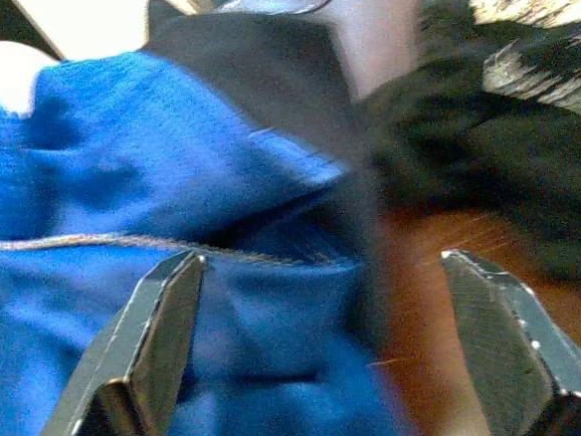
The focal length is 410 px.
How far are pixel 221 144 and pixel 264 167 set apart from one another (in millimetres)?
14

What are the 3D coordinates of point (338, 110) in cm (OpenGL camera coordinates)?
(1.9, 4.2, -15.9)

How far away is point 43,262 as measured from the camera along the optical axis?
0.382ft

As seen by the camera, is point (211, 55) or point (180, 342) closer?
point (180, 342)

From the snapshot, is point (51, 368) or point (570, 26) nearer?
point (51, 368)

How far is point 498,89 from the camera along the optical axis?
210 millimetres

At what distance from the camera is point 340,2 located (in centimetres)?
50.8

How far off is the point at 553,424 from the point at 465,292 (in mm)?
37

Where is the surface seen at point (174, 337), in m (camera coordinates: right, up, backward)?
(-0.024, -0.025, -0.084)

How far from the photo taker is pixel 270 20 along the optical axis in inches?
6.27

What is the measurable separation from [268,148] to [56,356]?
0.084 meters

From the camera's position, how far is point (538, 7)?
0.677 ft

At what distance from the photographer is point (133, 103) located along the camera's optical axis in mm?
128

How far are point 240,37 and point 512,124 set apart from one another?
14.7 cm

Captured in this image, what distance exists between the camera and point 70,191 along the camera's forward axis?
0.437 feet

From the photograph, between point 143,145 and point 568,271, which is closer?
point 143,145

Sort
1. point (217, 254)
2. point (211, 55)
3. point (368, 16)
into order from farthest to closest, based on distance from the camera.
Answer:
1. point (368, 16)
2. point (211, 55)
3. point (217, 254)

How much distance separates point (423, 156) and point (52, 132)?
8.04 inches

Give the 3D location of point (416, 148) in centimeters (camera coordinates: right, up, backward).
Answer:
(8.0, 4.4, -25.7)

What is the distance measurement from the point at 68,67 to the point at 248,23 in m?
0.067

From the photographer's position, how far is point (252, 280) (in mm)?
109

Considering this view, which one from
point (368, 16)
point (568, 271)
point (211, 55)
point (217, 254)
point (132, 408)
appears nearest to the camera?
point (132, 408)

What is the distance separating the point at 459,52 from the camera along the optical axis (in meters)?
0.224
